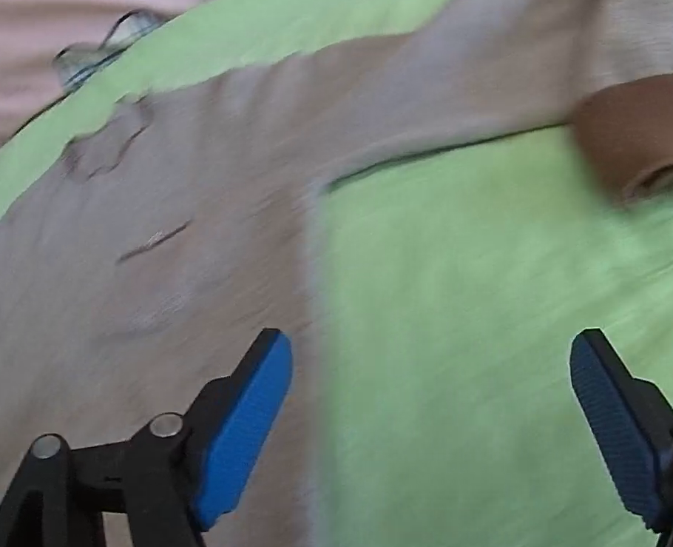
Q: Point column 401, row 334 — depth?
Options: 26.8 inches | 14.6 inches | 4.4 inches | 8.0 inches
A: 8.0 inches
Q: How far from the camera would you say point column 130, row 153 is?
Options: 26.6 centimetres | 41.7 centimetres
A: 41.7 centimetres
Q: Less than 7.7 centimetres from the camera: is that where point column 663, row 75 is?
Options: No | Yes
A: No
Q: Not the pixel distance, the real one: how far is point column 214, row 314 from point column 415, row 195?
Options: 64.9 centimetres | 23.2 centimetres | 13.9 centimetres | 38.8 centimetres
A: 13.9 centimetres
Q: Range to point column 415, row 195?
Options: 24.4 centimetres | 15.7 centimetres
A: 24.4 centimetres
